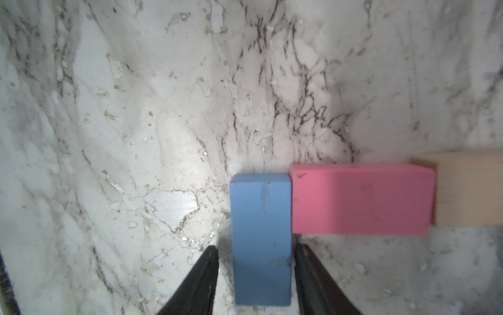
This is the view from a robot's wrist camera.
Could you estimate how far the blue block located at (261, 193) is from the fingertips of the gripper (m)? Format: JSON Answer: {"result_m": 0.038}
